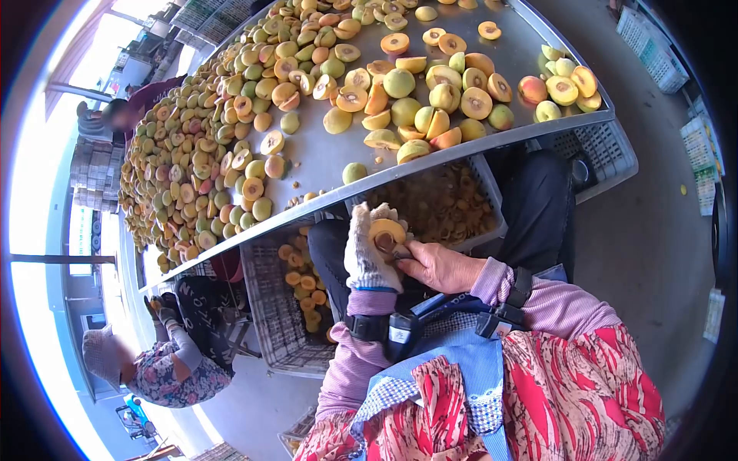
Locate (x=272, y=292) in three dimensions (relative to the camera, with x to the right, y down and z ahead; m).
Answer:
(-0.378, 0.213, 0.824)

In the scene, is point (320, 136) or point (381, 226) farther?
point (320, 136)

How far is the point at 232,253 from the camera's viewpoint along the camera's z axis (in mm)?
893

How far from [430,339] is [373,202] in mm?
441

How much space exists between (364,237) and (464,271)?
5.35 inches

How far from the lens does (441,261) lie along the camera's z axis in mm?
287

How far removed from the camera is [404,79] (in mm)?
384

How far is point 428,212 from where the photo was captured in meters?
0.613

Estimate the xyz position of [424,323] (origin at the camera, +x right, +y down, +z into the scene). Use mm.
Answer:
(80, 132, 334)

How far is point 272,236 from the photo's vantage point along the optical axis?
0.904 metres

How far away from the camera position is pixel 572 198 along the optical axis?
29.0 centimetres

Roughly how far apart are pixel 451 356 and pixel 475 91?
41.5cm

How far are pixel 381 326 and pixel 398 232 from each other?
0.134 meters

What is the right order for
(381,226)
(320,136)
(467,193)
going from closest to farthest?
(381,226)
(320,136)
(467,193)

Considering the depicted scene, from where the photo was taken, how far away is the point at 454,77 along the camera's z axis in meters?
0.345

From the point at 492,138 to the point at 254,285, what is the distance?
0.815 metres

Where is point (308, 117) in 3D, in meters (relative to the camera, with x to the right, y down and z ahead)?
(-0.159, -0.298, 0.523)

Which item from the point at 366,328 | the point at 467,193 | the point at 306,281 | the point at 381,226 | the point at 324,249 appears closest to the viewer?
the point at 366,328

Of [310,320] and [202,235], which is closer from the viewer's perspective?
[202,235]

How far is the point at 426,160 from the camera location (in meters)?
0.360

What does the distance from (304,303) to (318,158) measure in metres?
0.608

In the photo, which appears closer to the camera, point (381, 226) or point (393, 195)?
point (381, 226)

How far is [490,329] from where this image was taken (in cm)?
23.7
